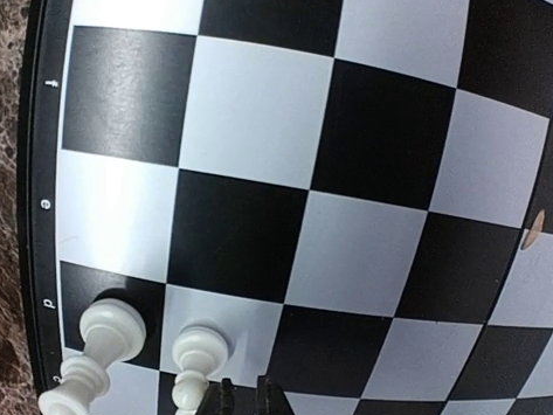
- From where this photo was taken, how far away is pixel (56, 241)?
- approximately 97 millimetres
- Let me know the depth of pixel (458, 323).
- approximately 108 millimetres
- How far would I have to move to get from pixel (206, 154) to pixel (486, 74) in a straight line?
- approximately 73 millimetres
- Say the depth of pixel (443, 294).
- approximately 105 millimetres
- If you stretched a string from pixel (248, 11) straight to pixel (56, 241), how long would it be?
- approximately 77 millimetres
- distance from camera to pixel (248, 11)?
- approximately 82 millimetres
- I want to know how far pixel (77, 288) is from pixel (458, 323).
- approximately 111 millimetres
- From where this photo was taken, how far away is pixel (486, 74)?
- approximately 87 millimetres
